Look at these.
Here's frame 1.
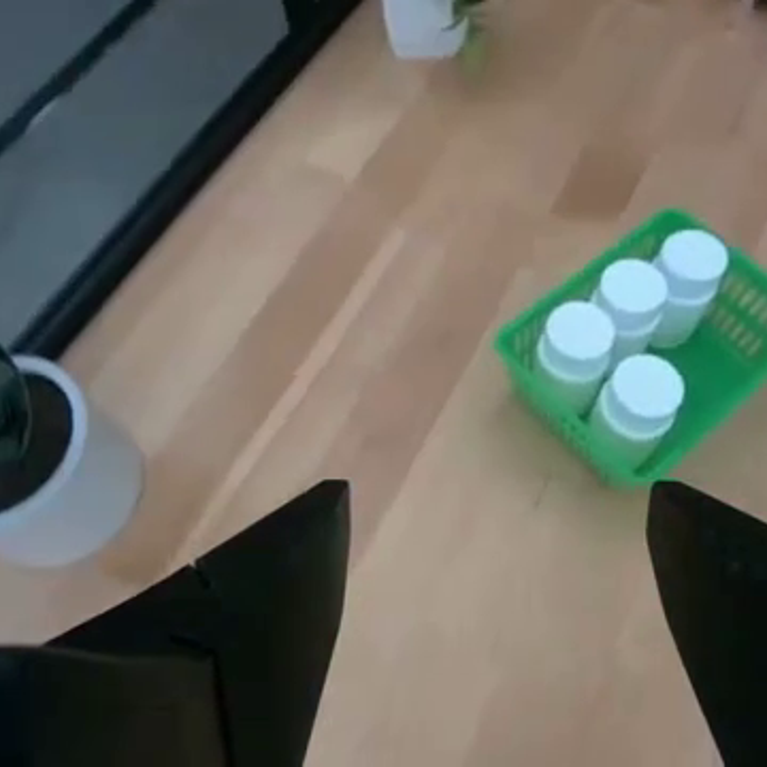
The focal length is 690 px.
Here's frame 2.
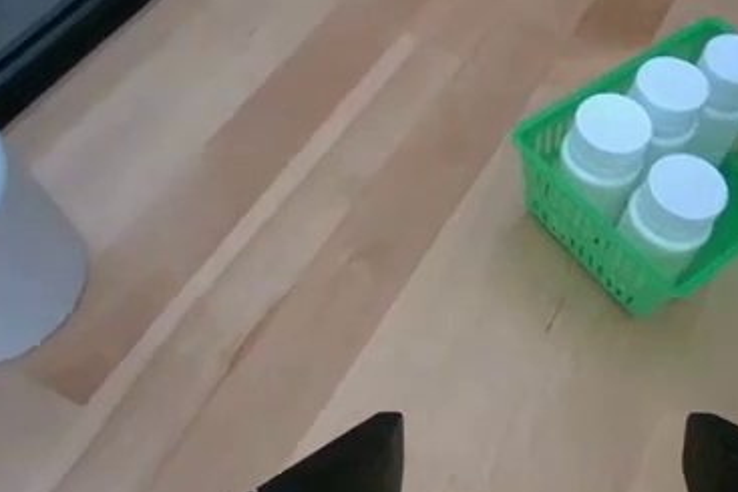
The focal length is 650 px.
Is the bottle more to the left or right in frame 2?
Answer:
right
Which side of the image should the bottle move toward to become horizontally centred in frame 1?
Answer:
left
